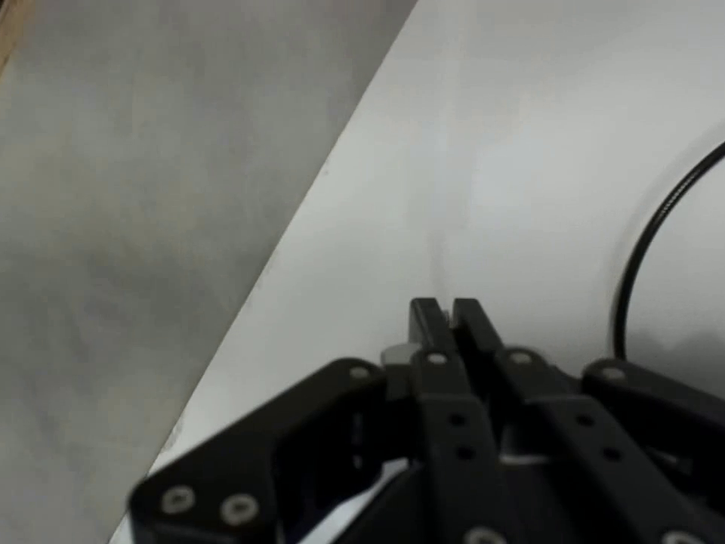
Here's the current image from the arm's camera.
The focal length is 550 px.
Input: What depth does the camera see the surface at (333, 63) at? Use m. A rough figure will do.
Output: About 0.19 m.
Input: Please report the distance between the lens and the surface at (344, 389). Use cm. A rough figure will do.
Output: 11 cm, roughly.
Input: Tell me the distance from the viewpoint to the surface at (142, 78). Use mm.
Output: About 195 mm.
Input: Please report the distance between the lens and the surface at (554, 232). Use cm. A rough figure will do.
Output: Roughly 20 cm from the viewpoint.
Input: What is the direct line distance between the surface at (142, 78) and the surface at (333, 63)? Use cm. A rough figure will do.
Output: approx 7 cm
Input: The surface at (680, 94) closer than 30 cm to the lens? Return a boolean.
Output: true
